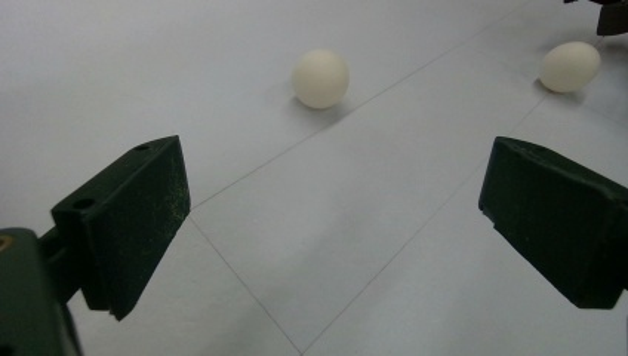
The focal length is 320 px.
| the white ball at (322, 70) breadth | 3.8 cm |
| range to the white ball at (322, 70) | 20.9 cm |
